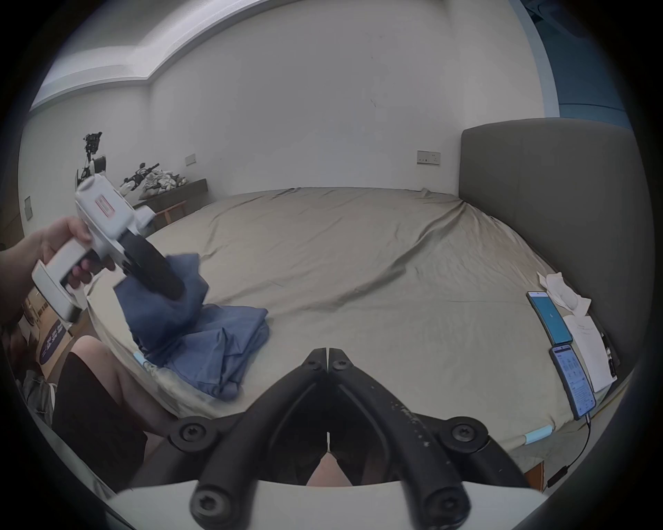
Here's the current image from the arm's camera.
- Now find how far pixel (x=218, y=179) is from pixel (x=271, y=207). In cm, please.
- 107.2 cm
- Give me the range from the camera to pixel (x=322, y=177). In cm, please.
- 140.8 cm
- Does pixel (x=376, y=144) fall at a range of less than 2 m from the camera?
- yes
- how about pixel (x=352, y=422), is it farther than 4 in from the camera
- no
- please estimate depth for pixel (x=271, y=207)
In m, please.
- 1.024 m
